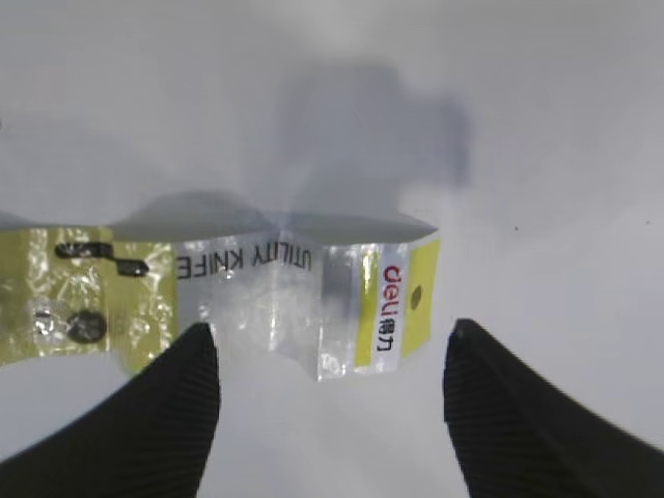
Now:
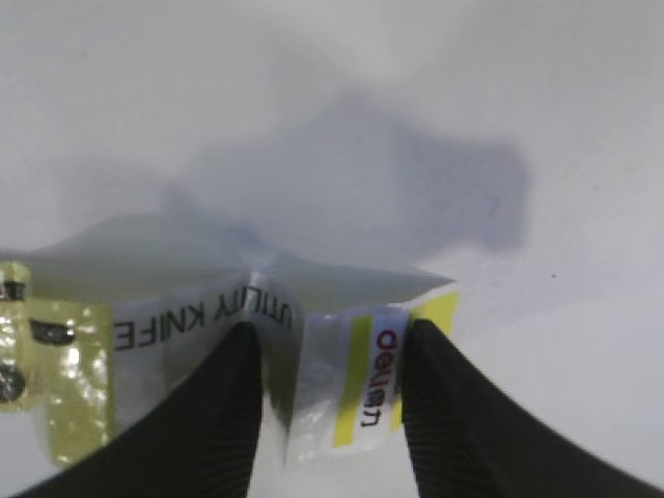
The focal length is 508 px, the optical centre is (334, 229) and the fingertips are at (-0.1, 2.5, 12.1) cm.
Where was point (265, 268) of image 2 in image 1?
[288, 224]
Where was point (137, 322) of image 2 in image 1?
[192, 257]
